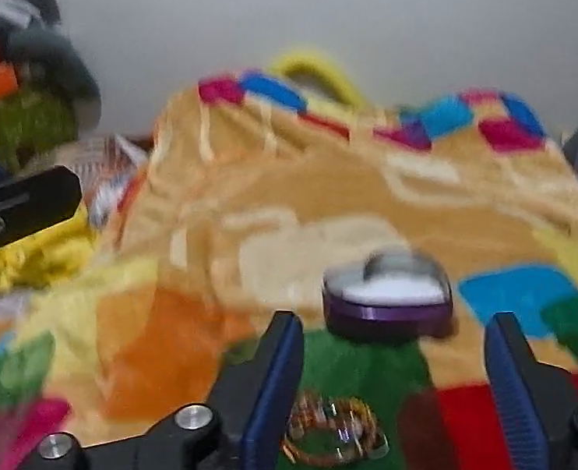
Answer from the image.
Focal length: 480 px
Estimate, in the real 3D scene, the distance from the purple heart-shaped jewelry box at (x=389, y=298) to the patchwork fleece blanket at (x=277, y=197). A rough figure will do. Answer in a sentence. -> In the real scene, the purple heart-shaped jewelry box at (x=389, y=298) and the patchwork fleece blanket at (x=277, y=197) are separated by 23 centimetres, point to point.
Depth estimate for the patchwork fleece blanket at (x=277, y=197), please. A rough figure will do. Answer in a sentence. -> The picture puts the patchwork fleece blanket at (x=277, y=197) at a depth of 57 centimetres.
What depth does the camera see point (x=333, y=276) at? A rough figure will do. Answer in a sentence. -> Along the camera's viewing axis, point (x=333, y=276) is 39 centimetres out.
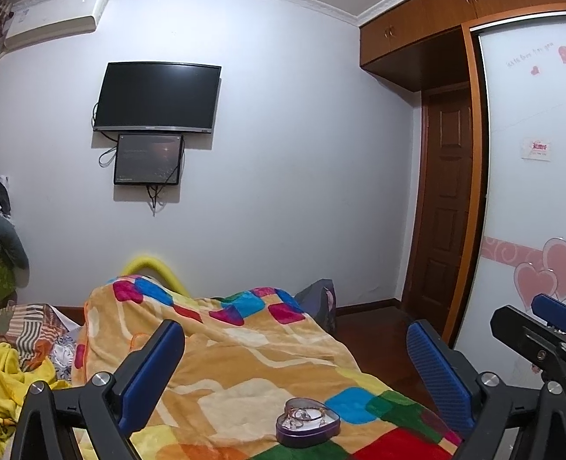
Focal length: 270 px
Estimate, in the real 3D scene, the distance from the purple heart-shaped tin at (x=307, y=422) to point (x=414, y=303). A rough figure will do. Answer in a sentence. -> In the real scene, the purple heart-shaped tin at (x=307, y=422) and point (x=414, y=303) are separated by 213 centimetres, point to point.
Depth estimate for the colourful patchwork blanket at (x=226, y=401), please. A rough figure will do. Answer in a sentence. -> The picture puts the colourful patchwork blanket at (x=226, y=401) at a depth of 41 centimetres.
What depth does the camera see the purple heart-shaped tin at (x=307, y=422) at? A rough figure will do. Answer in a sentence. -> Along the camera's viewing axis, the purple heart-shaped tin at (x=307, y=422) is 35 centimetres out.
